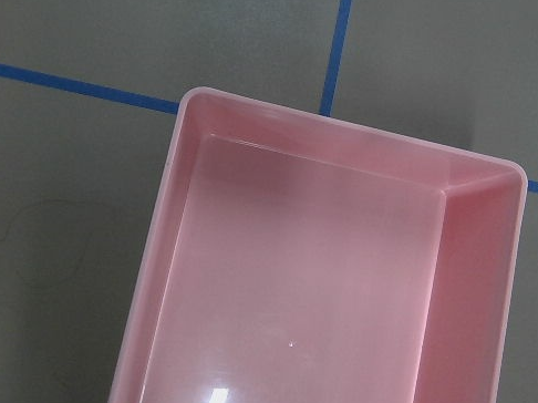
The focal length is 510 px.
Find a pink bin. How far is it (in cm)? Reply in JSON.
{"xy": [319, 307], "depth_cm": 43.0}
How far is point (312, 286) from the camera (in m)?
0.43
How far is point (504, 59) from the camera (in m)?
0.48
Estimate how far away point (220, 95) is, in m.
0.33
